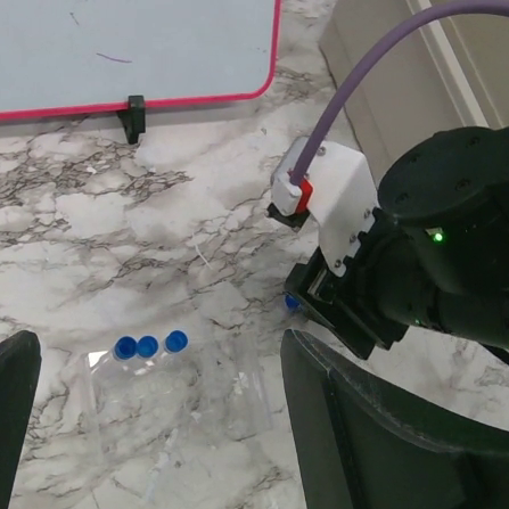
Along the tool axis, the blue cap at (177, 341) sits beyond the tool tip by 8.8 centimeters.
